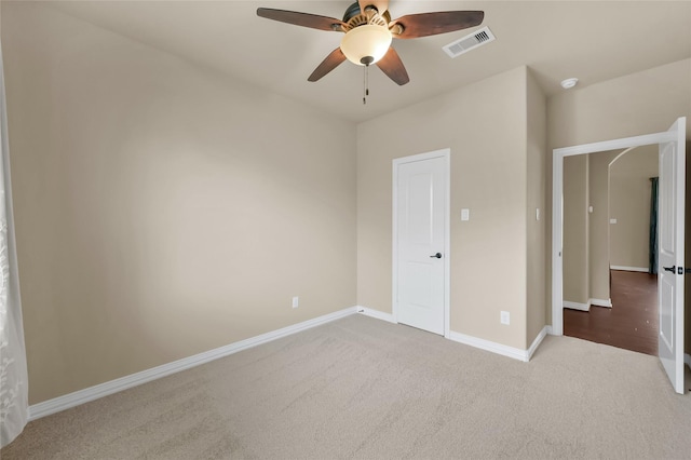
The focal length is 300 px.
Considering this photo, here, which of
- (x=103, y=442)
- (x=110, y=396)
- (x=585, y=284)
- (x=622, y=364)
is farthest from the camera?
(x=585, y=284)

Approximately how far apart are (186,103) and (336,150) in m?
1.84

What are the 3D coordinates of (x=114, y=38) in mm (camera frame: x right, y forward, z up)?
(-1739, 2229, 1446)

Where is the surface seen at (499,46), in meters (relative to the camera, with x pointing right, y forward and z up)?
(1.25, 2.39, 1.48)

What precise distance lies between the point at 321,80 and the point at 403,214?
5.87 ft

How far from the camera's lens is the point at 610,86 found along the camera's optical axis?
9.47 feet

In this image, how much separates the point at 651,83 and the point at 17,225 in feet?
16.7

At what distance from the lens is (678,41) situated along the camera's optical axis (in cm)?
229

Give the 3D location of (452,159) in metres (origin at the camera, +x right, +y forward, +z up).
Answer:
(1.17, 3.21, 0.77)

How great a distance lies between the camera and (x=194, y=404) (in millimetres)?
2094

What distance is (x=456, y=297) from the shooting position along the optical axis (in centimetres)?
319

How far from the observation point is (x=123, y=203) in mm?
2277

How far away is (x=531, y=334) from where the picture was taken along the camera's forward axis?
287 cm

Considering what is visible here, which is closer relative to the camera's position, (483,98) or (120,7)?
(120,7)

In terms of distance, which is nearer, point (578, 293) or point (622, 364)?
point (622, 364)

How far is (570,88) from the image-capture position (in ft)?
10.0

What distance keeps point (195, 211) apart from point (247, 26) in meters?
1.54

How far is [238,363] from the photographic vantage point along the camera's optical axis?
2.69 m

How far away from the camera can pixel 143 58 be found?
7.75 ft

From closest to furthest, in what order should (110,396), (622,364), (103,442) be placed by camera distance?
(103,442) < (110,396) < (622,364)

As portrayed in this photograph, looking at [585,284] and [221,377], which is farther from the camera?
[585,284]

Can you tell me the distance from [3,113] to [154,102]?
0.94m

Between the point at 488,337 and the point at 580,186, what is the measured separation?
283 cm
